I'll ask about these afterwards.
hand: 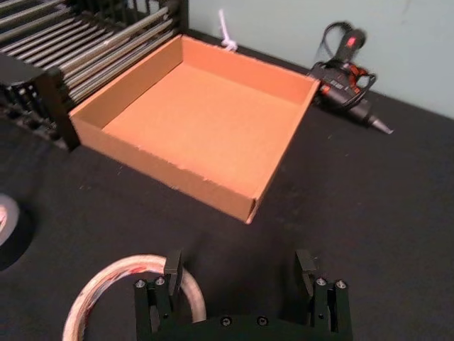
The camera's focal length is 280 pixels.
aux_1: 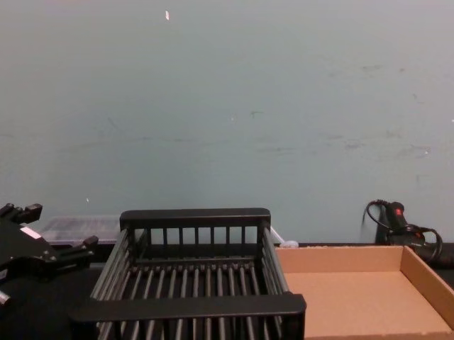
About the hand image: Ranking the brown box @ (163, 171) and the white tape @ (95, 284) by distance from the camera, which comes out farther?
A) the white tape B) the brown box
B)
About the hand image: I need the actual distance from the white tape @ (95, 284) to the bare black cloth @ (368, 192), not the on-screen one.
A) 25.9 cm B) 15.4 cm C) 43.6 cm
A)
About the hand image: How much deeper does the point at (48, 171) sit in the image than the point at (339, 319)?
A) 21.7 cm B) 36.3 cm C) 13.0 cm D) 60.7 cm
C)
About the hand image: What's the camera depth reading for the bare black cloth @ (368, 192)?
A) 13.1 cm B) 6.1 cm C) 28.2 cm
C)
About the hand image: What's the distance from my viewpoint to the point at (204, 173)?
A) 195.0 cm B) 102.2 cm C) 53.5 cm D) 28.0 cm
D)
